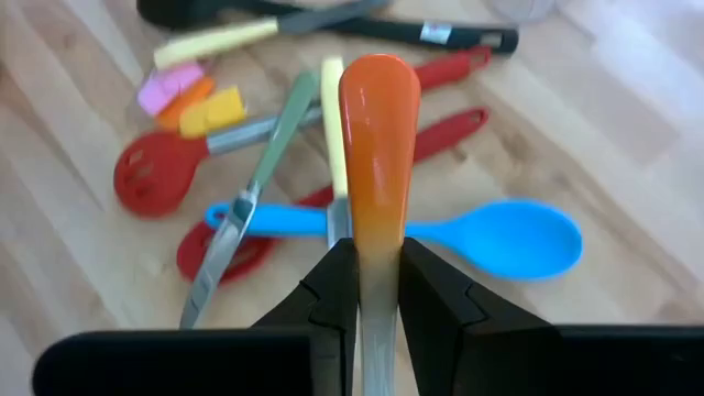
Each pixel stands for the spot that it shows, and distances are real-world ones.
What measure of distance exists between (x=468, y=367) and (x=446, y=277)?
2.2cm

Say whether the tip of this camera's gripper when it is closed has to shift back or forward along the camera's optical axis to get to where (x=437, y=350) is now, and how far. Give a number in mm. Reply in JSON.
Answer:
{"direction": "back", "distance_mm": 36}

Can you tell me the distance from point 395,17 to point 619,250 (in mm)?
262

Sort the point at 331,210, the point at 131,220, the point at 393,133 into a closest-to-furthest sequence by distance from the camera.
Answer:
the point at 393,133 < the point at 331,210 < the point at 131,220

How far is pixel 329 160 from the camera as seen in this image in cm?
28.1

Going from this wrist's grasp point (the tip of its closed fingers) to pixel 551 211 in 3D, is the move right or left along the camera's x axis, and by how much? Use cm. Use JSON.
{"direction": "right", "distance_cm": 13.4}

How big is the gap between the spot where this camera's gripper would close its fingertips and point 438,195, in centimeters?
18.7

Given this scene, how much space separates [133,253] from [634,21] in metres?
0.462

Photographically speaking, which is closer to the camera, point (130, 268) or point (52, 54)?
point (130, 268)

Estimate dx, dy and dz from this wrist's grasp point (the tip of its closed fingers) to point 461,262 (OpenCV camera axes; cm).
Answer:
(7.4, 3.1, 16.6)

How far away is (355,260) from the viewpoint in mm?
93

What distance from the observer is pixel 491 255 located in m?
0.256

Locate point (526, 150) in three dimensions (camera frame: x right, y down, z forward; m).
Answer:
(0.139, -0.039, 0.283)

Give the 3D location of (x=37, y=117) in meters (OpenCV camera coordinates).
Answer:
(-0.299, -0.077, 0.336)

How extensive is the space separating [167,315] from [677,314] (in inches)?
15.45

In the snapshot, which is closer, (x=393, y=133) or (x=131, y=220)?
(x=393, y=133)

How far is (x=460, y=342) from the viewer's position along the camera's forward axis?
0.062 meters

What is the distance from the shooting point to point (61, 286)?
30.9cm

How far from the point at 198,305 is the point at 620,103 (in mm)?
367

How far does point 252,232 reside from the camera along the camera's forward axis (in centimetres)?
27.7

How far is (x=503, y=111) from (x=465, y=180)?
65 millimetres

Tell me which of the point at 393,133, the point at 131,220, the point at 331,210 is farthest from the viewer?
the point at 131,220

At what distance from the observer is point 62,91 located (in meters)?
0.338

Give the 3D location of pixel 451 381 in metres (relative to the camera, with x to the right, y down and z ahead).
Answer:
(0.019, 0.034, 0.067)

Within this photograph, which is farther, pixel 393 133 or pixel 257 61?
pixel 257 61

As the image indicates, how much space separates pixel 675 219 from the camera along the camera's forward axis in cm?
26.6

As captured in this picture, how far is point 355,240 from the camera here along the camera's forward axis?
103 mm
